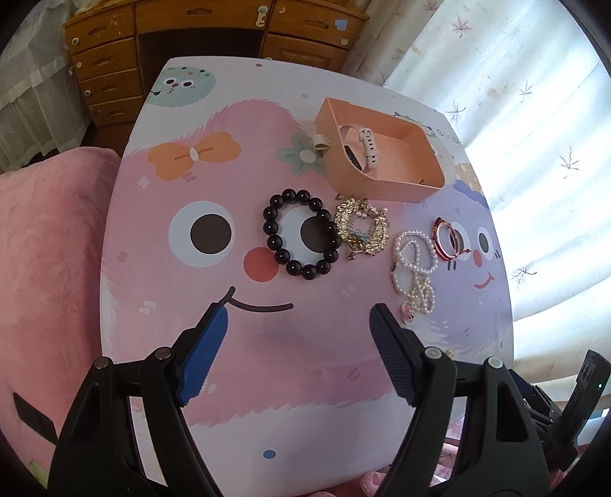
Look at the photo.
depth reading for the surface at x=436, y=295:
27.5cm.
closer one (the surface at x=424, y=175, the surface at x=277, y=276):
The surface at x=277, y=276.
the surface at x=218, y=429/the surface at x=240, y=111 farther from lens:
The surface at x=240, y=111.
